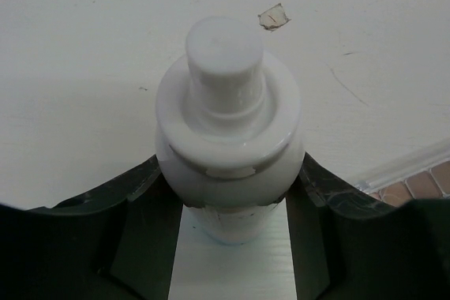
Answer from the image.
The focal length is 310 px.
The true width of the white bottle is 4.9 cm.
